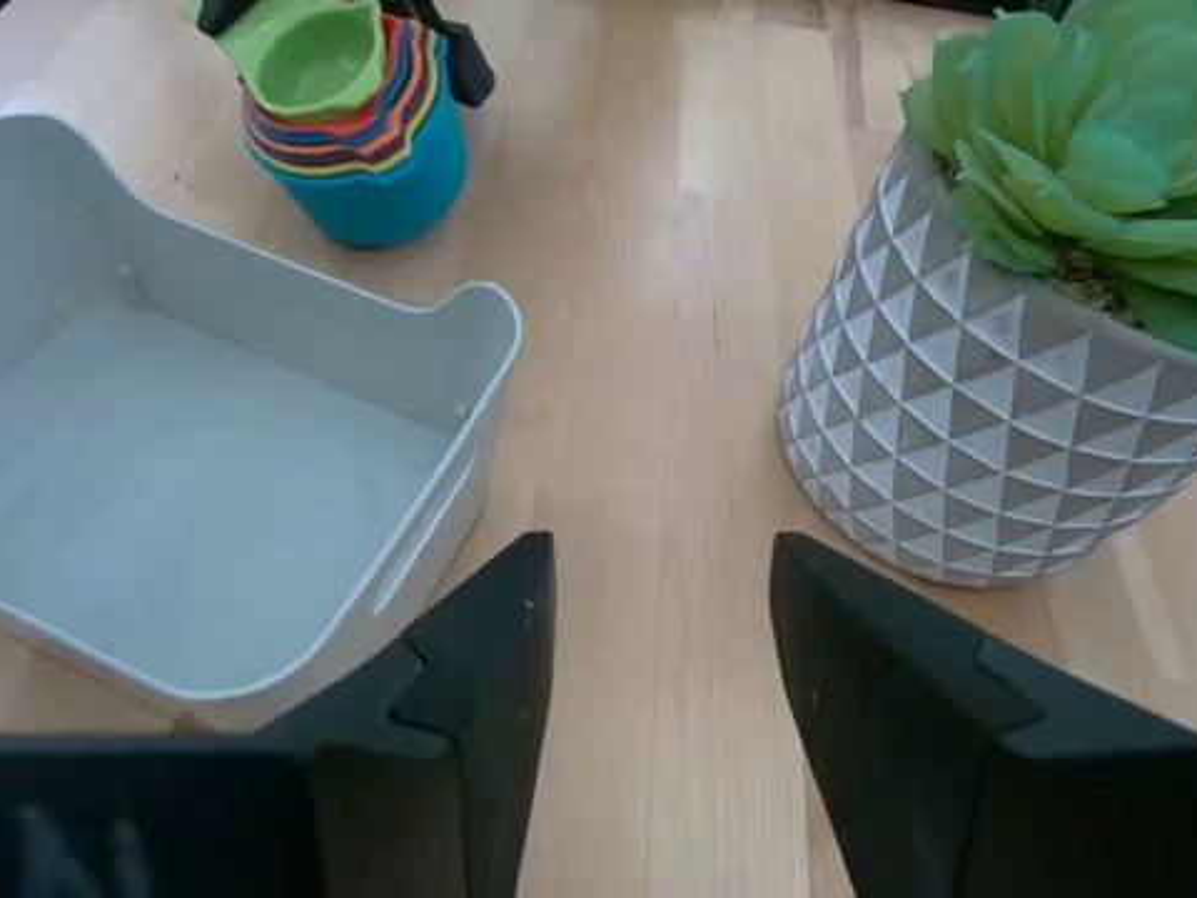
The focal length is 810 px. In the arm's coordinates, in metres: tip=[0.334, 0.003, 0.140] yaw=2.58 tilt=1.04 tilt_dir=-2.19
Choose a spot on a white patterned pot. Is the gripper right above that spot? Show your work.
White patterned pot: pixel (1001, 422)
Where the gripper would land: (579, 837)
Gap right in the picture: about 0.106 m
Gap up in the picture: about 0.087 m
Picture right, in the arm's axes = (cos(yaw), sin(yaw)) = (cos(2.58), sin(2.58)) = (-0.846, 0.533)
Picture up, in the arm's axes = (-sin(yaw), cos(yaw)) = (-0.533, -0.846)
Move = gap right * picture right + gap up * picture up = 0.106 * (-0.846, 0.533) + 0.087 * (-0.533, -0.846) = (-0.136, -0.017) m
Goal = tip + move = (0.334, 0.003) + (-0.136, -0.017) = (0.198, -0.014) m
Length of the move = sqrt((-0.136)^2 + (-0.017)^2) = 0.137 m
Lined up (within 0.02 m)? 0.137 >= 0.02, so no
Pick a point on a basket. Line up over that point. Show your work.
Basket: pixel (148, 437)
Where the gripper would land: (579, 837)
Gap right in the picture: about -0.153 m
Gap up in the picture: about 0.125 m
Picture right, in the arm's axes = (cos(yaw), sin(yaw)) = (cos(2.58), sin(2.58)) = (-0.846, 0.533)
Picture up, in the arm's axes = (-sin(yaw), cos(yaw)) = (-0.533, -0.846)
Move = gap right * picture right + gap up * picture up = -0.153 * (-0.846, 0.533) + 0.125 * (-0.533, -0.846) = (0.063, -0.187) m
Goal = tip + move = (0.334, 0.003) + (0.063, -0.187) = (0.397, -0.184) m
Length of the move = sqrt(0.063^2 + (-0.187)^2) = 0.197 m
Lined up already (within 0.02 m)? 0.197 >= 0.02, so no
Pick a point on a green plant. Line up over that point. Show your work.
Green plant: pixel (1150, 148)
Where the gripper would land: (579, 837)
Gap right in the picture: about 0.118 m
Gap up in the picture: about 0.116 m
Picture right, in the arm's axes = (cos(yaw), sin(yaw)) = (cos(2.58), sin(2.58)) = (-0.846, 0.533)
Picture up, in the arm's axes = (-sin(yaw), cos(yaw)) = (-0.533, -0.846)
Move = gap right * picture right + gap up * picture up = 0.118 * (-0.846, 0.533) + 0.116 * (-0.533, -0.846) = (-0.162, -0.035) m
Goal = tip + move = (0.334, 0.003) + (-0.162, -0.035) = (0.172, -0.032) m
Length of the move = sqrt((-0.162)^2 + (-0.035)^2) = 0.166 m
Lined up already (within 0.02 m)? 0.166 >= 0.02, so no
